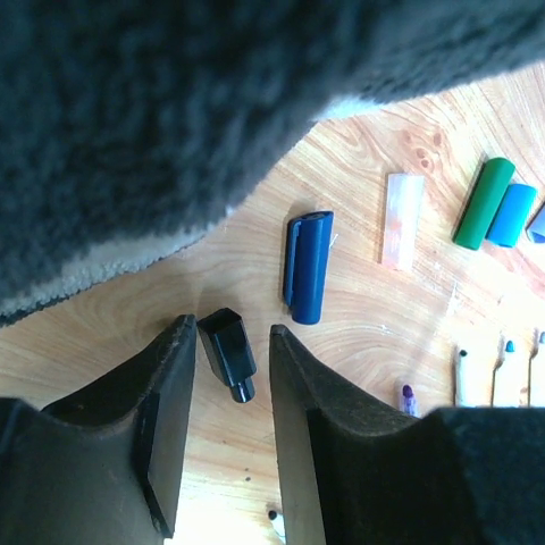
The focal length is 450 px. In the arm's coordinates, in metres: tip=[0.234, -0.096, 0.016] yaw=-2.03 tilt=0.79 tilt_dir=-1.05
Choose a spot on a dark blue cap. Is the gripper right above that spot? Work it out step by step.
Dark blue cap: pixel (309, 232)
Going straight down, the gripper lands at: (229, 331)
Gap right in the picture ≈ 0.031 m
Gap up in the picture ≈ 0.032 m
Picture right, in the arm's axes = (cos(yaw), sin(yaw)) = (cos(-2.03), sin(-2.03)) = (-0.443, -0.896)
Picture up, in the arm's axes = (-sin(yaw), cos(yaw)) = (0.896, -0.443)
Move = gap right * picture right + gap up * picture up = 0.031 * (-0.443, -0.896) + 0.032 * (0.896, -0.443) = (0.015, -0.042) m
New position = tip + move = (0.234, -0.096) + (0.015, -0.042) = (0.249, -0.138) m
Length of the move = sqrt(0.015^2 + (-0.042)^2) = 0.045 m
Lined up (within 0.02 m)? 0.045 >= 0.02, so no
